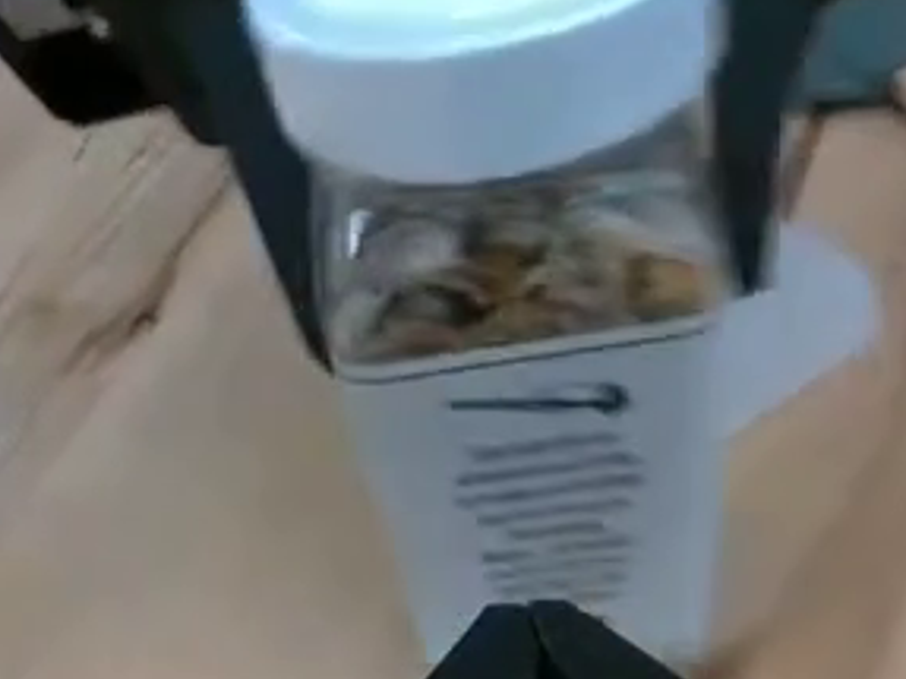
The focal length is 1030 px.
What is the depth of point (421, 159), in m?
0.090
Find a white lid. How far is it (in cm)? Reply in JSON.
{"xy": [481, 33], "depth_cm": 8.3}
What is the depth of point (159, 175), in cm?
29.4
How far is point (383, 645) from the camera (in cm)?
17.3
